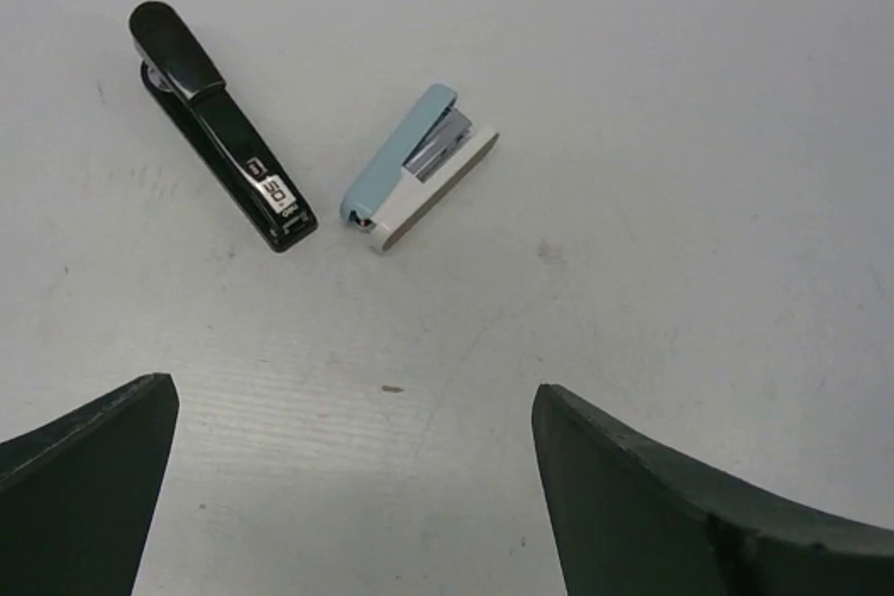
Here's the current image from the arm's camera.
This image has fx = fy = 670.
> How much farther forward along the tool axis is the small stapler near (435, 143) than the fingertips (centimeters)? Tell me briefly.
25.0 centimeters more.
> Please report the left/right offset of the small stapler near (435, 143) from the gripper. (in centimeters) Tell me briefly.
Best guess: 3.8 centimeters right.
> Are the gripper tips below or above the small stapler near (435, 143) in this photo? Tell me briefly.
In the photo, the gripper tips are below the small stapler near (435, 143).
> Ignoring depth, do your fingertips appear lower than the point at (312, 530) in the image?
No.
